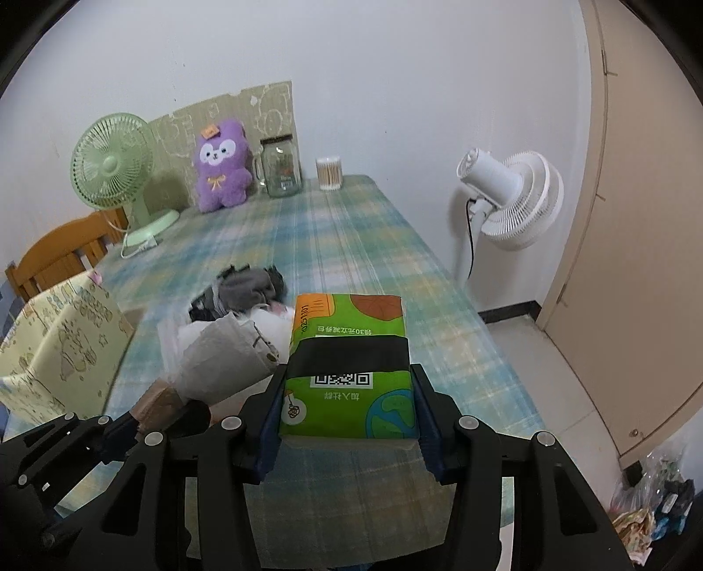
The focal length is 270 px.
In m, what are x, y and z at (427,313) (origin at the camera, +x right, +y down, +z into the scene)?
(0.075, 0.011, 0.251)

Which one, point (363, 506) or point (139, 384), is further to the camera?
point (139, 384)

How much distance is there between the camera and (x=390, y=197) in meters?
0.721

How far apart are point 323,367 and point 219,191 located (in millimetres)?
578

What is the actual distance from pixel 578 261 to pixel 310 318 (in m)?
1.196

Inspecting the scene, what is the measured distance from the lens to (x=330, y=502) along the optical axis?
0.431ft

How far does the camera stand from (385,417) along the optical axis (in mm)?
89

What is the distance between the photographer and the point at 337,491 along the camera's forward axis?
0.137 metres

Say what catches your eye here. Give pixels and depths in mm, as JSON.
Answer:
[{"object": "plaid worktop", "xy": [352, 246], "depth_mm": 357}, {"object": "tissue pack", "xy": [347, 369], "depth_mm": 101}]

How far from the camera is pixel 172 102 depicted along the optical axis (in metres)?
0.429

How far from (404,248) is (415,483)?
27.9 centimetres

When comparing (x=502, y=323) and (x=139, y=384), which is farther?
(x=502, y=323)

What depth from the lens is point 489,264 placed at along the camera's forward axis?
3.084ft

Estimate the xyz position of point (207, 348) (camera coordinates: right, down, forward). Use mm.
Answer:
(-65, 21, 111)

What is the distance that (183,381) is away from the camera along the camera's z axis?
0.107 meters

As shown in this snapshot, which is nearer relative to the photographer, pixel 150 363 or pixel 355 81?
pixel 150 363

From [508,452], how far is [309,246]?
0.346m

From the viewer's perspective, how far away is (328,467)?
0.150 metres
